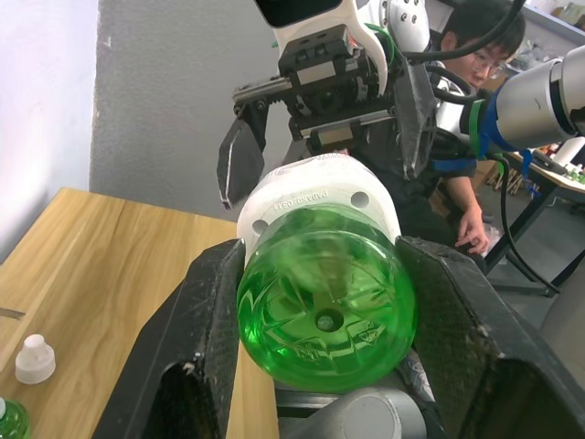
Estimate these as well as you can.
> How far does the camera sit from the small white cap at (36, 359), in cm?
27.9
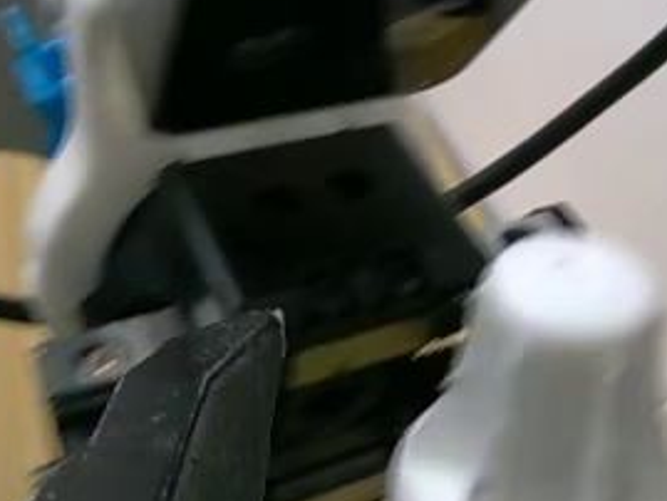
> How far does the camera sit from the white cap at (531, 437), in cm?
8.4
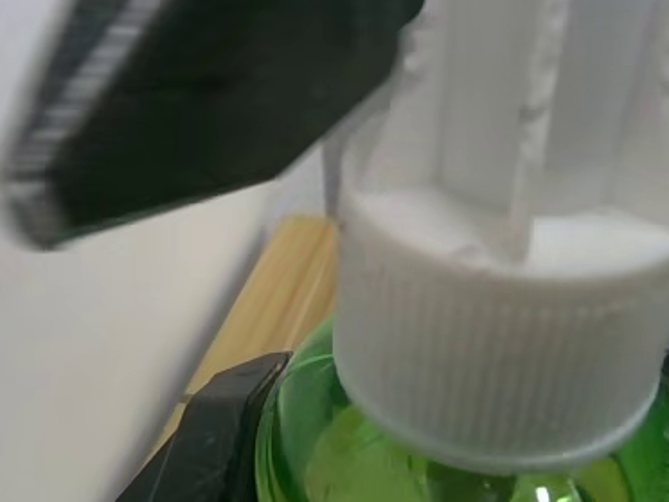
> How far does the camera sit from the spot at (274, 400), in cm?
7.2
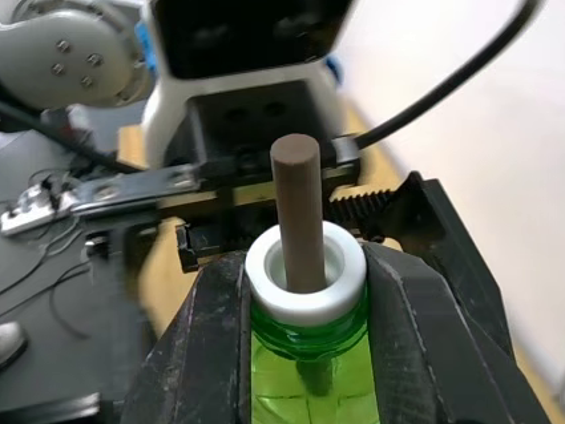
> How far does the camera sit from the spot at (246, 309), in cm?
7.7
